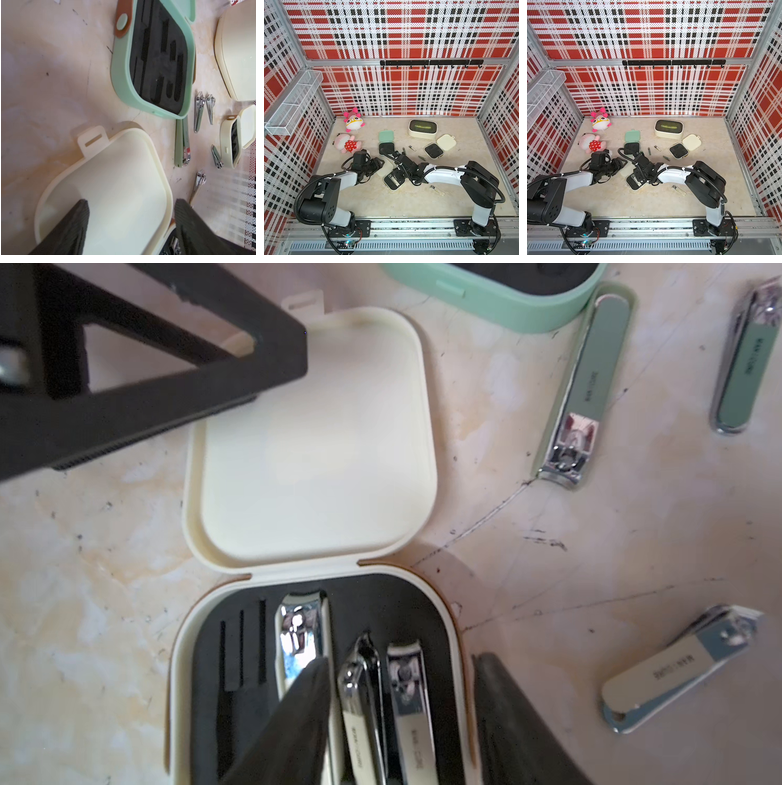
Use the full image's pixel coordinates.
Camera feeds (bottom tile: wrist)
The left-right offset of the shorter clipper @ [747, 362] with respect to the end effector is 138 mm to the right.
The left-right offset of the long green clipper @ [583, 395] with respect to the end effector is 73 mm to the right.
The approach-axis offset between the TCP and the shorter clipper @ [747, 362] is 82 mm.
